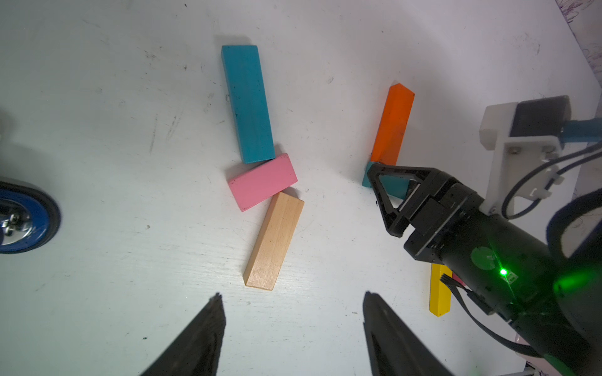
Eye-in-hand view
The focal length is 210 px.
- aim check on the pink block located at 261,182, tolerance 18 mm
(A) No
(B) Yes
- (A)
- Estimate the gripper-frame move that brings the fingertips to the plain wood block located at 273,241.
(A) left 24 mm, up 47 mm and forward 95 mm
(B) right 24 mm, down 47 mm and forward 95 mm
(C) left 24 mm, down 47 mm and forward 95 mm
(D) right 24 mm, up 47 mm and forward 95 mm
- (C)
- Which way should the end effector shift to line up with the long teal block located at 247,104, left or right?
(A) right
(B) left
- (B)
